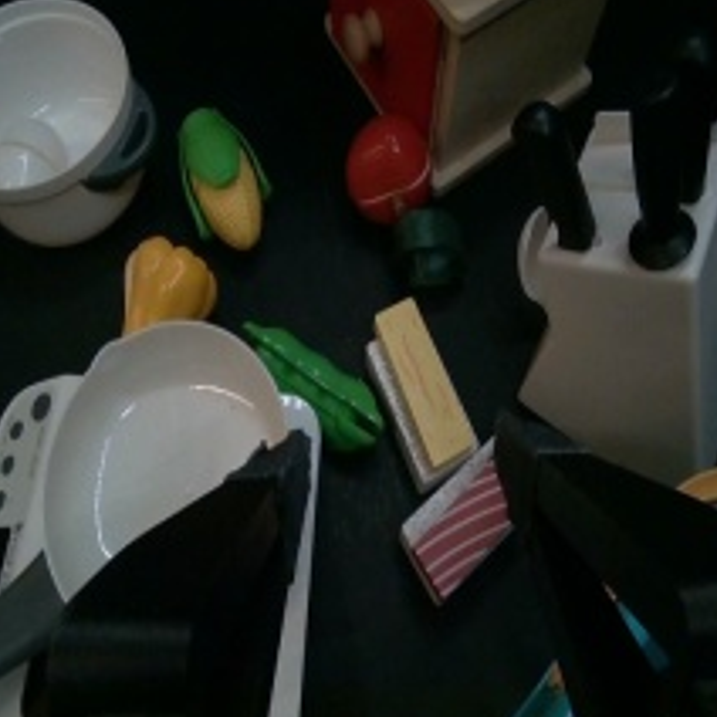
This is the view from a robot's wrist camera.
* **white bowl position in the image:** (45, 106)
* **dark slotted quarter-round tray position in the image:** Dark slotted quarter-round tray not visible
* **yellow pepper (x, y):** (164, 282)
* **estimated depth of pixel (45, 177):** 34.6 cm
